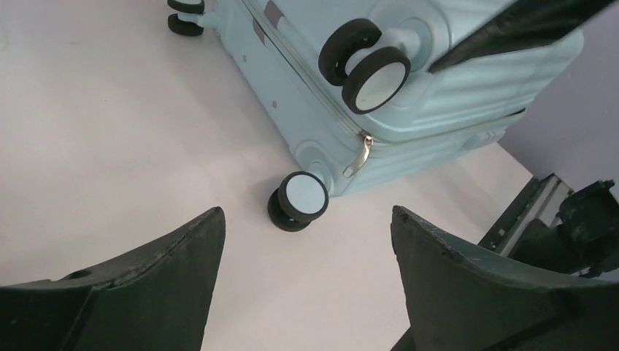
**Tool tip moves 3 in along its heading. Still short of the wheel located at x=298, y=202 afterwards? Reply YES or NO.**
YES

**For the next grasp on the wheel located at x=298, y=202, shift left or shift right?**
left

